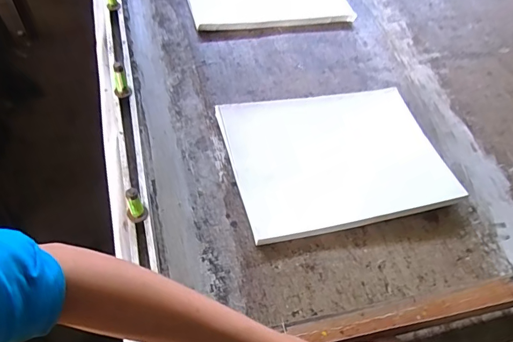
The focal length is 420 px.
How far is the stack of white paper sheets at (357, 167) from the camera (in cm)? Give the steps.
Endpoints: (234, 178), (429, 140)
Physical size ≈ 26.3 cm
Size in pixels = √((429 - 234)² + (178 - 140)²) = 199 px
Distance = focal length · physical size / size in pixels = 420 · 26.3 / 199 = 55.5 cm
